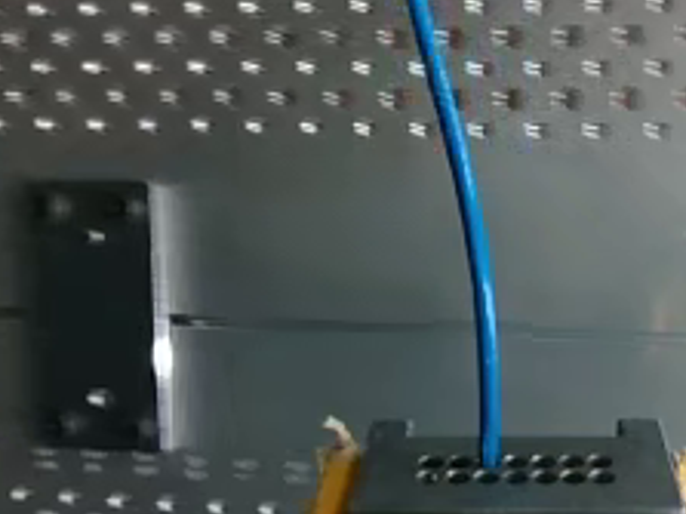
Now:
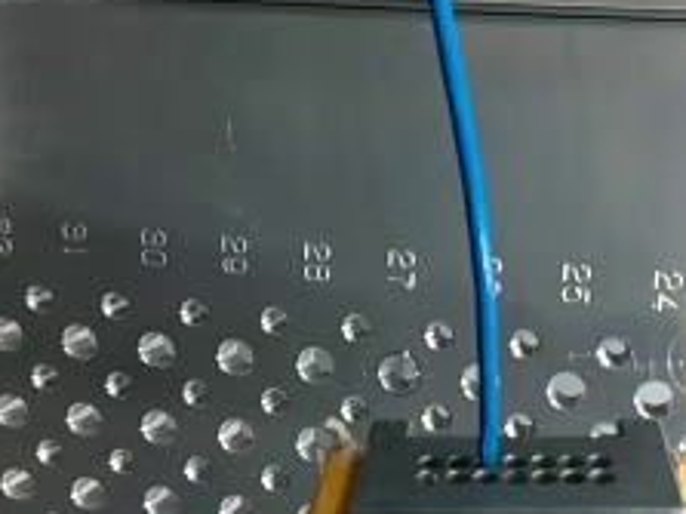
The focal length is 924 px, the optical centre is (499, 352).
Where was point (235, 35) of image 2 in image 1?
[351, 346]
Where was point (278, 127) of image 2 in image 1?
[377, 398]
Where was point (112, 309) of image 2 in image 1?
[267, 511]
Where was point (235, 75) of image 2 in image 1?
[351, 368]
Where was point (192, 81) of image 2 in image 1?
[324, 372]
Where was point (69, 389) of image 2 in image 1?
out of view
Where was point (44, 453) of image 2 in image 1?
out of view
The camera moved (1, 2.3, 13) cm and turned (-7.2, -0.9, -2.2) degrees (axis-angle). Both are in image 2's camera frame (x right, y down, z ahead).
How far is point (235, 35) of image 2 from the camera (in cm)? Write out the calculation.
Match in image 1: (351, 346)
Lens distortion: small
With the camera's turn undone = (351, 346) rotated by (7.2, 0.9, 2.2) degrees = (367, 224)
Shift in y = 224 - 35 = 189 px
Pixels from centre = 224 - 352 = -128 px
Depth = (focal length * move down - pixels from centre * move ahead) / shift = (924 * 2.3 - (-128) * 13) / 189 = (2125.2 - (-1664)) / 189 = 3789.2 / 189 = 20.0 cm
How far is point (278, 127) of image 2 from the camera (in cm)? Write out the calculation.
Match in image 1: (377, 398)
Lens distortion: small
With the camera's turn undone = (377, 398) rotated by (7.2, 0.9, 2.2) degrees = (392, 277)
Shift in y = 277 - 127 = 150 px
Pixels from centre = 277 - 352 = -75 px
Depth = (focal length * move down - pixels from centre * move ahead) / shift = (924 * 2.3 - (-75) * 13) / 150 = (2125.2 - (-975)) / 150 = 3100.2 / 150 = 20.7 cm
